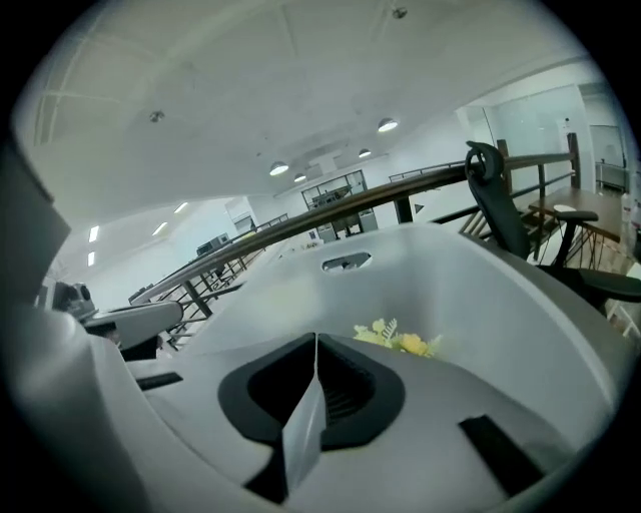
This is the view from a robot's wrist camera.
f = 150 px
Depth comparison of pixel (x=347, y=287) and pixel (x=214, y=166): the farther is pixel (x=214, y=166).
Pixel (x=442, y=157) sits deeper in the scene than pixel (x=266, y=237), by 235 centimeters.
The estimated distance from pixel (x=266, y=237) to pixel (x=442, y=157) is 497 centimeters.
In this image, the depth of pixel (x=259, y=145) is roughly 345 centimeters.
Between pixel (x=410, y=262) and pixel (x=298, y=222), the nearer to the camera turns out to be pixel (x=410, y=262).
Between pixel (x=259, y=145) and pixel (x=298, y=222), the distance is 434 centimeters.
